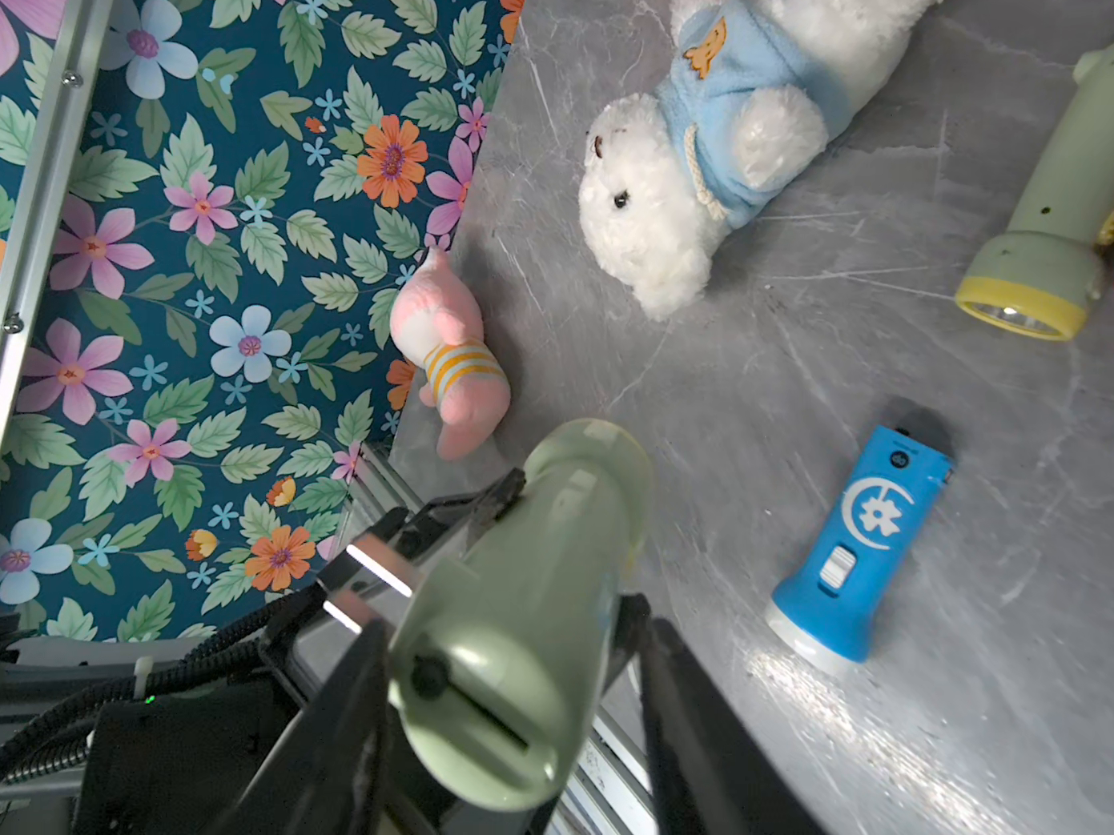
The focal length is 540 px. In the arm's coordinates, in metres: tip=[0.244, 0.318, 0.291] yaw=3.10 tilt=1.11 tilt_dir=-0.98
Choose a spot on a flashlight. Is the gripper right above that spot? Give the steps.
Flashlight: at (525, 608)
Where the gripper would land: (940, 589)
Gap right in the picture: about 0.002 m
Gap up in the picture: about 0.006 m (as if seen from straight overhead; perspective puts the point's pixel below the landing spot)
Picture right, in the arm's axes = (cos(yaw), sin(yaw)) = (cos(3.10), sin(3.10)) = (-0.999, 0.042)
Picture up, in the arm's axes = (-sin(yaw), cos(yaw)) = (-0.042, -0.999)
Move = gap right * picture right + gap up * picture up = 0.002 * (-0.999, 0.042) + 0.006 * (-0.042, -0.999) = (-0.002, -0.006) m
Goal = tip + move = (0.244, 0.318) + (-0.002, -0.006) = (0.242, 0.312) m
Length of the move = sqrt((-0.002)^2 + (-0.006)^2) = 0.006 m
Lined up (within 0.02 m)? 0.006 < 0.02, so yes
